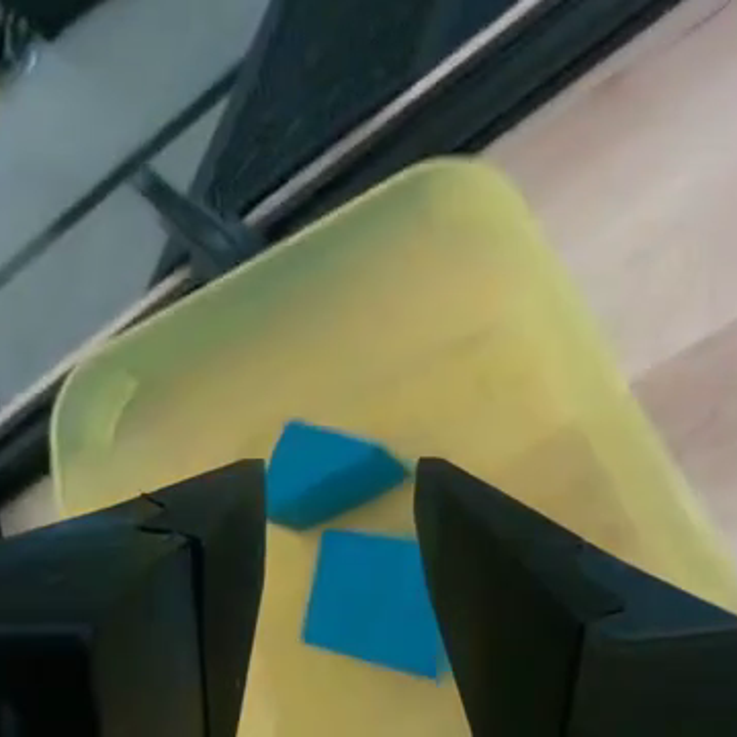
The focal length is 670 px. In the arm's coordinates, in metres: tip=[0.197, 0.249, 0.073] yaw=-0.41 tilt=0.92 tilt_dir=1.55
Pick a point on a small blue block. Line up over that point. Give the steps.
Small blue block: pixel (369, 621)
Spot straight below the gripper: (461, 578)
Offset right in the image ≈ -0.020 m
Offset up in the image ≈ -0.012 m
Image right, in the arm's axes = (cos(yaw), sin(yaw)) = (cos(-0.41), sin(-0.41)) = (0.917, -0.399)
Image up, in the arm's axes = (-sin(yaw), cos(yaw)) = (0.399, 0.917)
Move = offset right * image right + offset up * image up = -0.020 * (0.917, -0.399) + (-0.012) * (0.399, 0.917) = (-0.023, -0.003) m
Goal = tip + move = (0.197, 0.249) + (-0.023, -0.003) = (0.174, 0.246) m
Distance to move = sqrt((-0.023)^2 + (-0.003)^2) = 0.023 m
Lined up before the move (within 0.02 m)? 0.023 >= 0.02, so no
